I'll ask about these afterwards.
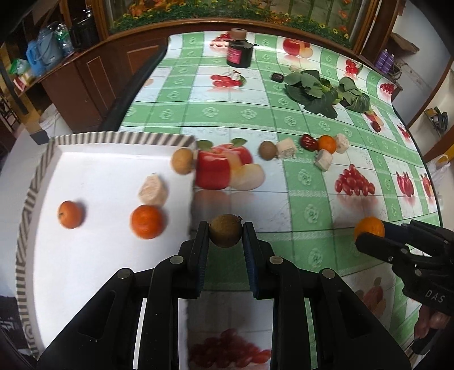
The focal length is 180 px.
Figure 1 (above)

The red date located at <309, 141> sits 217 millimetres from the camera.
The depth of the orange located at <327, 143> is 211 millimetres.
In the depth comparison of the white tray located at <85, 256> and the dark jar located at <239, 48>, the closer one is the white tray.
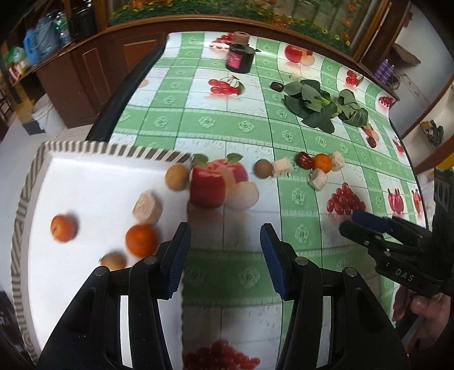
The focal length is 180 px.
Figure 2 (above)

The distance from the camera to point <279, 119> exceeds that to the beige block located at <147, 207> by 111 millimetres.
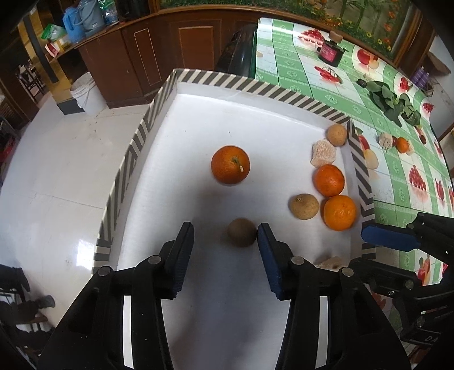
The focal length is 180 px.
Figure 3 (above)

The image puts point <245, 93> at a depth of 177 millimetres.
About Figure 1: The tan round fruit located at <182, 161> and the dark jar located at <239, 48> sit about 288 millimetres from each other.
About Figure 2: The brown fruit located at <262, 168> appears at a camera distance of 201 millimetres.
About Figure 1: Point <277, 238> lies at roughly 174 millimetres from the camera.
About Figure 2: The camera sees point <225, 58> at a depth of 345 millimetres.
